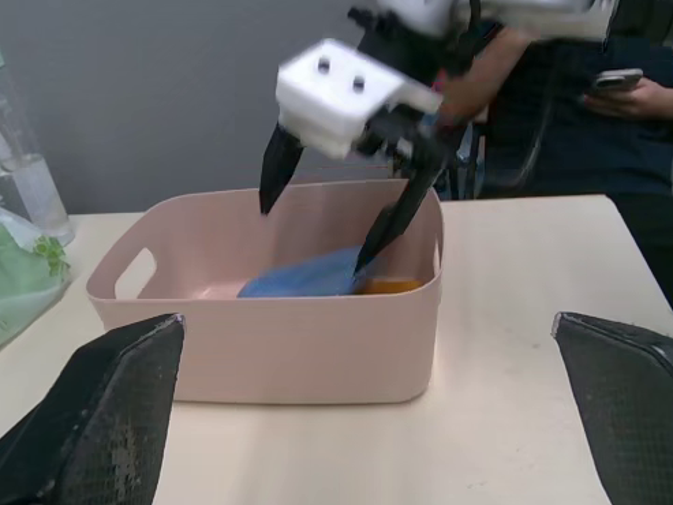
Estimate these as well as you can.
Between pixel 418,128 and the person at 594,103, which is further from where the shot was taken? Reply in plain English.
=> Looks like the person at 594,103.
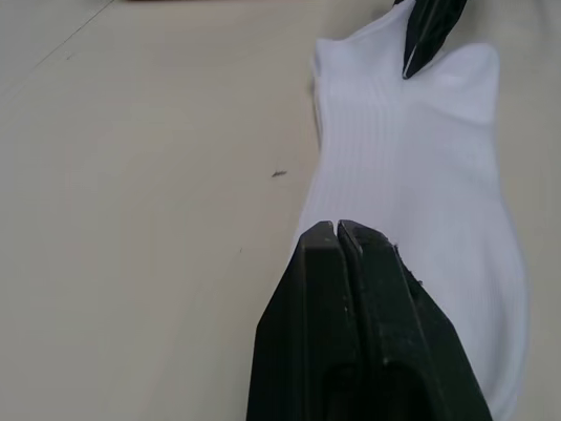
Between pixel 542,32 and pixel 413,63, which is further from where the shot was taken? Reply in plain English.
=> Looks like pixel 542,32.
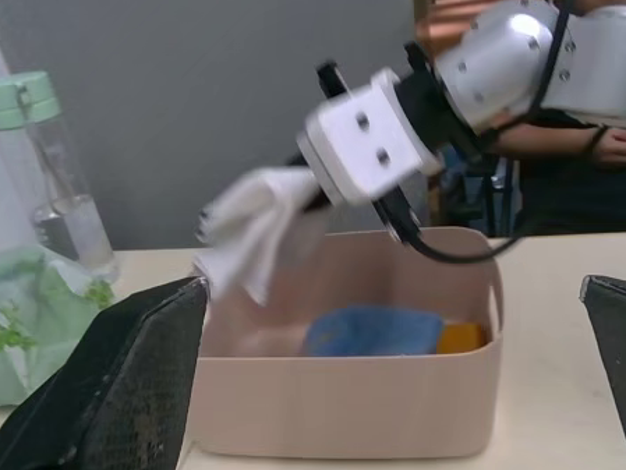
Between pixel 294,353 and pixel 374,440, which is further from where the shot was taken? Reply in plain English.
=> Looks like pixel 294,353.
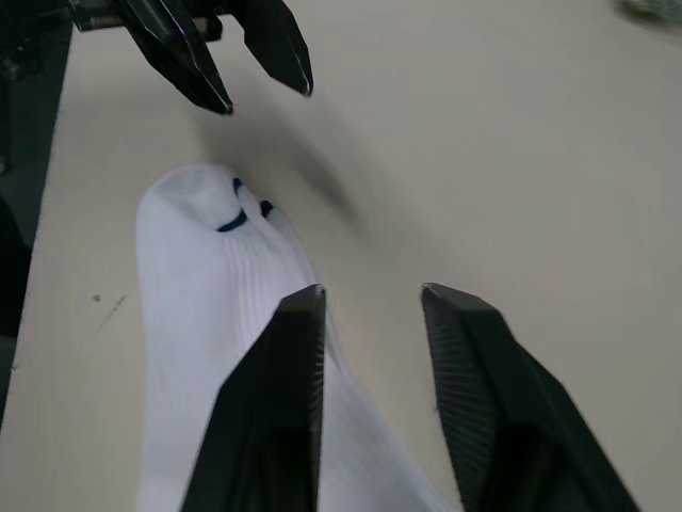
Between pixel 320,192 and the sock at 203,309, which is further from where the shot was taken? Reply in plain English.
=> Looks like pixel 320,192.
